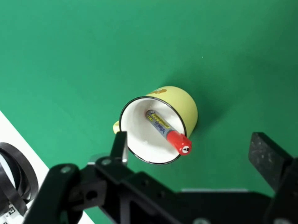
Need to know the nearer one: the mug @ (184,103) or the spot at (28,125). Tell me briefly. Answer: Of the mug @ (184,103) and the spot at (28,125), the shallower in depth is the mug @ (184,103).
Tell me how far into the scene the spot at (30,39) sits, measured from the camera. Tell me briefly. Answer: Measured from the camera, the spot at (30,39) is 453mm away.
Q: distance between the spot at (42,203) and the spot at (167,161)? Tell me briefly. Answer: The 3D distance between the spot at (42,203) and the spot at (167,161) comes to 231mm.
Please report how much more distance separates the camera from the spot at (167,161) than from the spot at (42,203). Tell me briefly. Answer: With the spot at (42,203) set to zero depth, the spot at (167,161) sits at 219mm.
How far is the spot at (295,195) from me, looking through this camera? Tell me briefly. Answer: The spot at (295,195) has a depth from the camera of 85mm.
